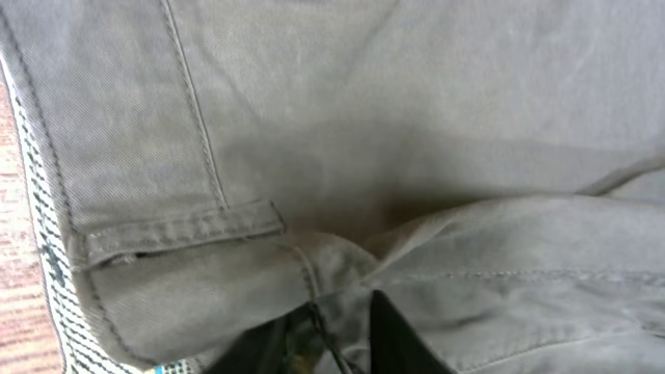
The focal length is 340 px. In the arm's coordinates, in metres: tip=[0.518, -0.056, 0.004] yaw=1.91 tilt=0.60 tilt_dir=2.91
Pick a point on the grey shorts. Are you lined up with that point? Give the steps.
Grey shorts: at (364, 125)
Going straight down, the gripper lands at: (307, 287)
Gap right in the picture ≈ 0.020 m
Gap up in the picture ≈ 0.058 m
Picture right, in the arm's axes = (cos(yaw), sin(yaw)) = (cos(1.91), sin(1.91)) = (-0.333, 0.943)
Picture up, in the arm's axes = (-sin(yaw), cos(yaw)) = (-0.943, -0.333)
Move = gap right × picture right + gap up × picture up = 0.020 × (-0.333, 0.943) + 0.058 × (-0.943, -0.333) = (-0.061, 0.000) m
New position = tip + move = (0.518, -0.056) + (-0.061, 0.000) = (0.457, -0.056) m
Distance to move = √((-0.061)² + 0.000²) = 0.061 m
Lined up (within 0.02 m)? 0.061 ≥ 0.02, so no
